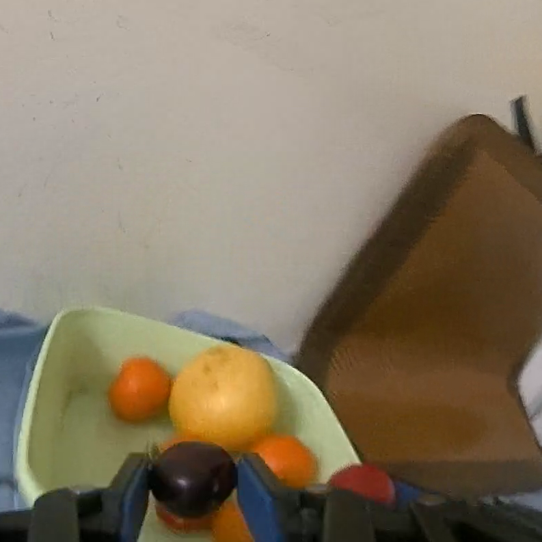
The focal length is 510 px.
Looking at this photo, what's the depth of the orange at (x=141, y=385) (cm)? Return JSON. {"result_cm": 29.2}
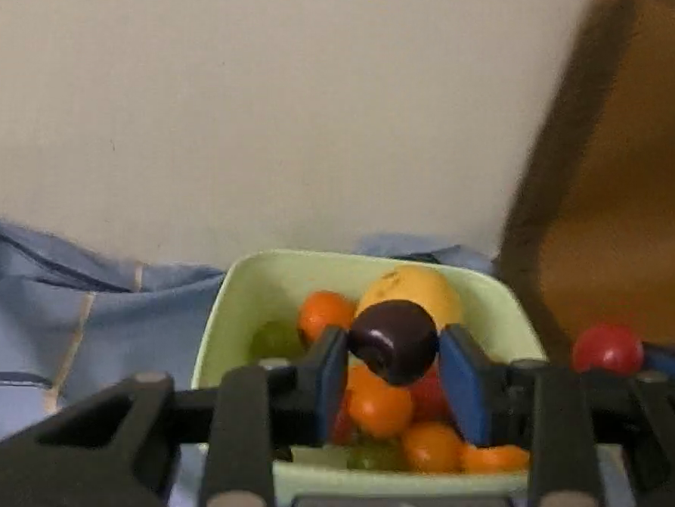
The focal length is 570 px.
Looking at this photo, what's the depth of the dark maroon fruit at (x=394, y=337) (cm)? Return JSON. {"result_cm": 15.2}
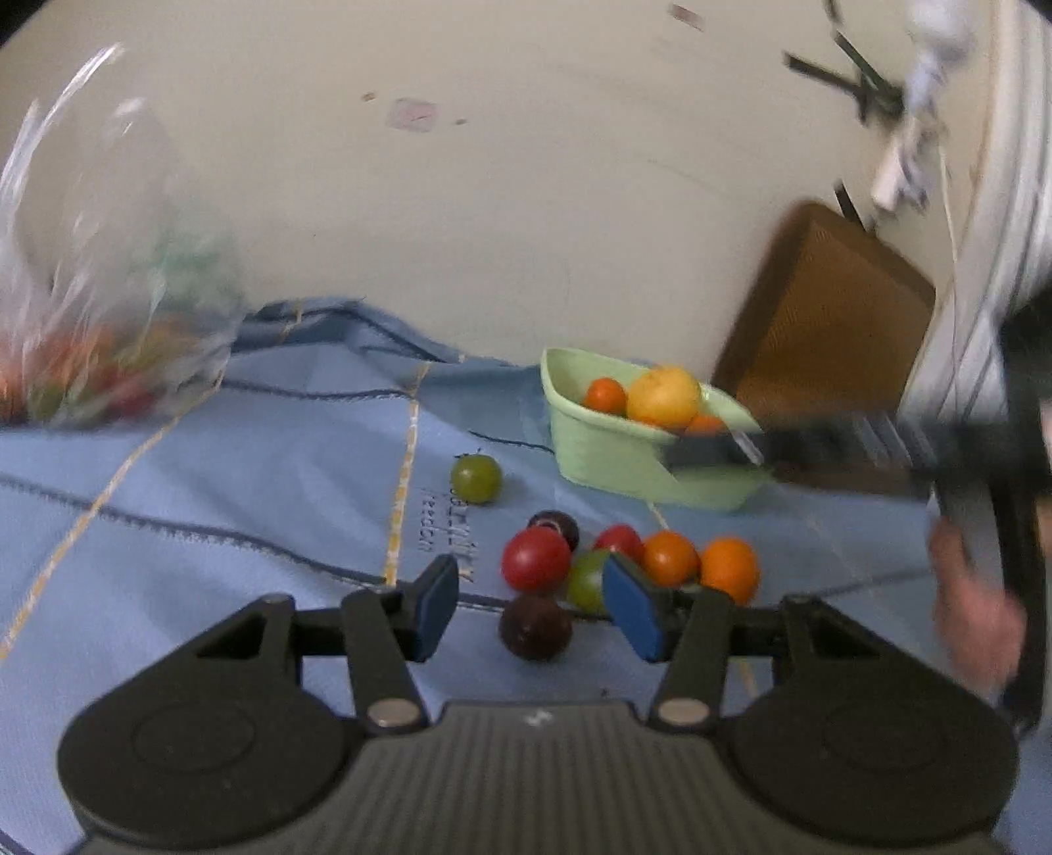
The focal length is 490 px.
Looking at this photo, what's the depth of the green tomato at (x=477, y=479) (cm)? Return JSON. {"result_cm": 25.6}
